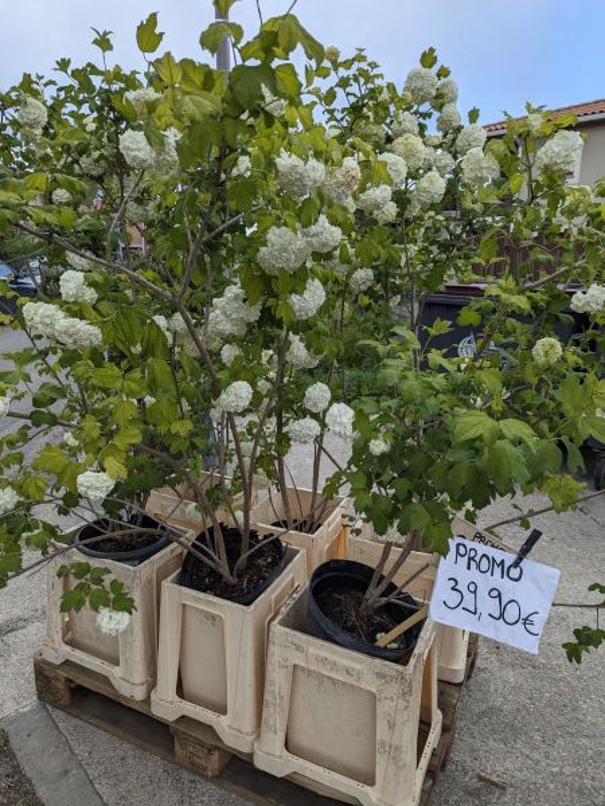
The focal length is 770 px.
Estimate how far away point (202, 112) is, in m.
1.125
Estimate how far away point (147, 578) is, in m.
1.938
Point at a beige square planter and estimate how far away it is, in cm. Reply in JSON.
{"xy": [346, 715], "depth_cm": 169.1}
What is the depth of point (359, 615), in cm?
187.8
